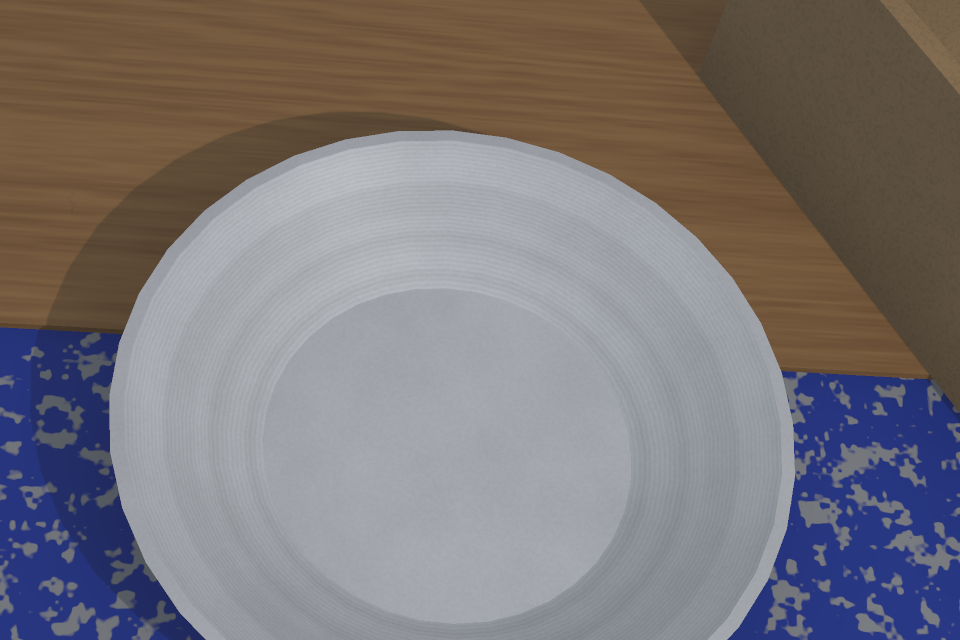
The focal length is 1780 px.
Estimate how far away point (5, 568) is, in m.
0.387
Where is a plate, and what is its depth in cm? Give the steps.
Location: (449, 406)
Opposite edges: (111, 385), (784, 385)
Span in the image = 784 - 111 = 673 px
True span ≈ 15.2 cm
Depth = focal length * true span / span in the image = 1780 * 15.2 / 673 = 40.2 cm
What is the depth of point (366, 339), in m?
0.421
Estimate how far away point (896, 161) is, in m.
0.421
